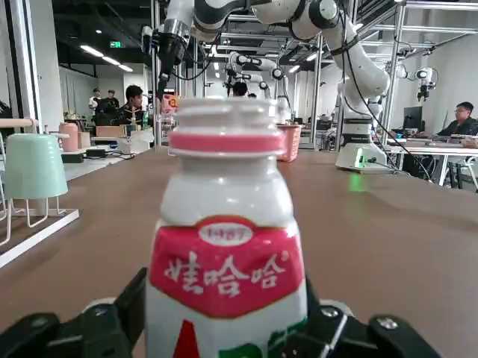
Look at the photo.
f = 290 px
How far is the fingertip position from the white bottle at 225,254? (Unit: centimetres) Just the number. -> 7.9
